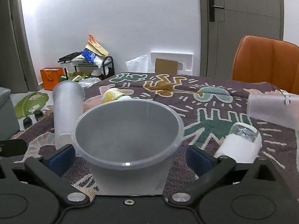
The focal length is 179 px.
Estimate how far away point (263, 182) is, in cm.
5.3
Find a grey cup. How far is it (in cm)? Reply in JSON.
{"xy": [127, 134], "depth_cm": 16.9}
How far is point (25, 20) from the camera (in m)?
2.133
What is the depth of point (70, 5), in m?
1.882
